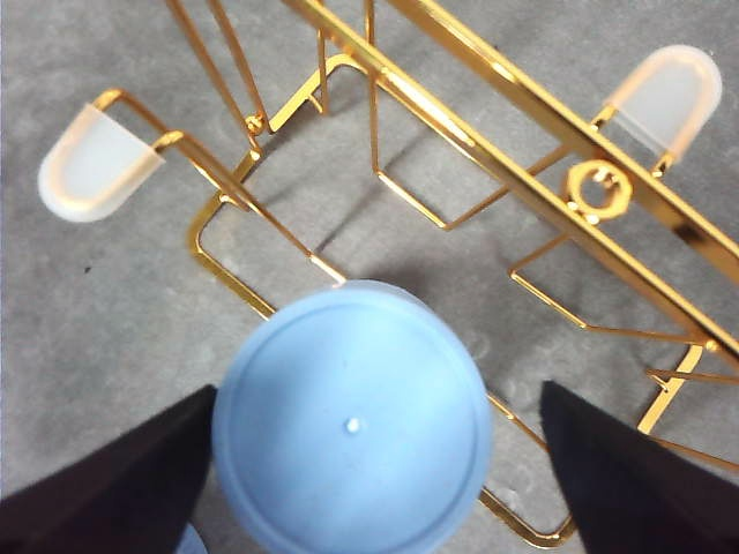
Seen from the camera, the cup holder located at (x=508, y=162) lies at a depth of 8 centimeters.
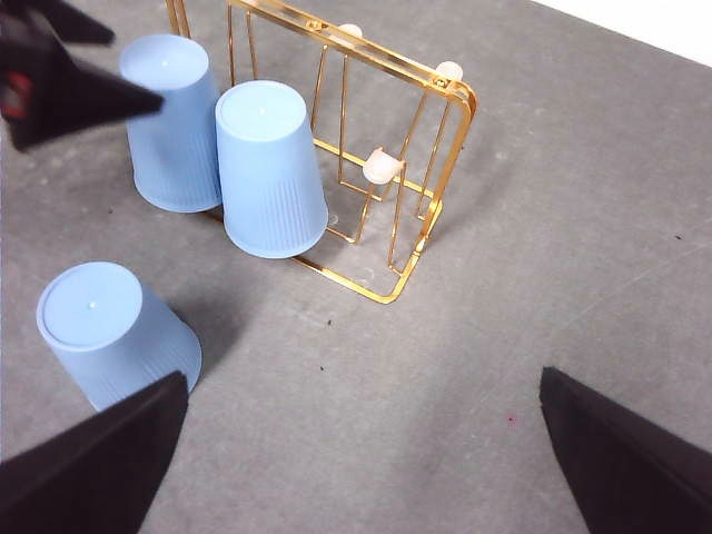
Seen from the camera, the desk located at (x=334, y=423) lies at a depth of 37 centimeters.
